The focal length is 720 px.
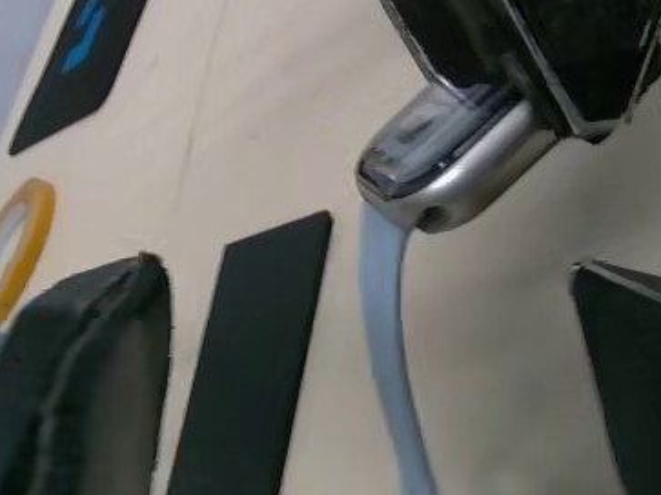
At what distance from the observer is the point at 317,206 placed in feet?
0.711

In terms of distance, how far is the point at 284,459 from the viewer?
180 millimetres

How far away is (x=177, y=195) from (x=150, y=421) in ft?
0.741

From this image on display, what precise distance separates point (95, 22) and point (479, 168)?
20.62 inches

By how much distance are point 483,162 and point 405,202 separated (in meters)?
0.010

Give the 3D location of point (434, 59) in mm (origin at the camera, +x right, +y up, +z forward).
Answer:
(12, 22, 85)

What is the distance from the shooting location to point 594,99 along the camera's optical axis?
75mm

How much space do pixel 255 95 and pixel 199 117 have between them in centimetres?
4.5

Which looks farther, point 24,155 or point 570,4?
point 24,155

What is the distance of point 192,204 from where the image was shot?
0.285 meters

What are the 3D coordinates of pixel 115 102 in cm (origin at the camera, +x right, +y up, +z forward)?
(-13.3, 8.9, 43.7)

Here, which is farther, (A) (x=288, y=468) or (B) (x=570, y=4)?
(A) (x=288, y=468)

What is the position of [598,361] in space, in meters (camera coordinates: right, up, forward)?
(0.033, -0.014, 0.091)

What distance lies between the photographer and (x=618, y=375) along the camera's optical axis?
0.285 ft

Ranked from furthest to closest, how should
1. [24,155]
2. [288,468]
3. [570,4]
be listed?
[24,155] → [288,468] → [570,4]

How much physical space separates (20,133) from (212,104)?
37.2 cm

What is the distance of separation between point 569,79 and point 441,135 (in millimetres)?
16

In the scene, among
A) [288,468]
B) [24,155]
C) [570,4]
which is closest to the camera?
[570,4]

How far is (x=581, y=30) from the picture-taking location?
0.071 metres

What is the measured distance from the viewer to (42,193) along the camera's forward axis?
1.441 ft

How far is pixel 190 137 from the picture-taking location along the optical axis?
318 millimetres

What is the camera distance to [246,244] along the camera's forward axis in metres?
0.234
